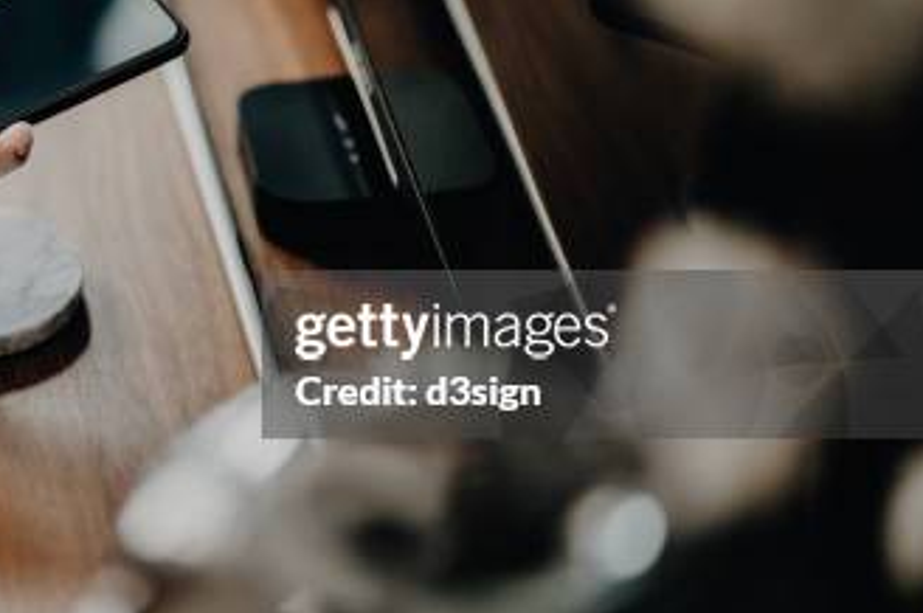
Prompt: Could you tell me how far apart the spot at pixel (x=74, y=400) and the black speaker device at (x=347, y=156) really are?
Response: About 154 millimeters.

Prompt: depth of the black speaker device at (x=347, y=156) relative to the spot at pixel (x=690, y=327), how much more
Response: About 208 millimeters.

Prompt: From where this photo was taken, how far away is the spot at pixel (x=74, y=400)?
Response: About 868 millimeters.

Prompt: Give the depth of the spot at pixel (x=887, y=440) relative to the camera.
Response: About 670 millimeters.

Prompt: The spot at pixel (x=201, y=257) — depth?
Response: About 922 millimeters.

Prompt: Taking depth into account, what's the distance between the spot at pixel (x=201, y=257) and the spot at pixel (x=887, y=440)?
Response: About 311 millimeters.

